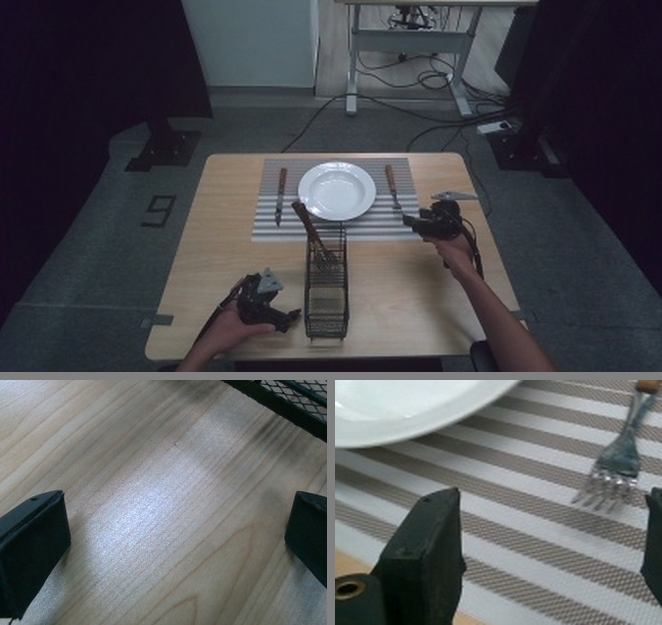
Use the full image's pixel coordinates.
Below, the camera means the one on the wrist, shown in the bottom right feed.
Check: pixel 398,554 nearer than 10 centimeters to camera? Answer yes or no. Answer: Yes.
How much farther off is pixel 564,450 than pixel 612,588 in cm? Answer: 5.2
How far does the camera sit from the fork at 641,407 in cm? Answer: 22.6
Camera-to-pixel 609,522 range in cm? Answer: 19.0
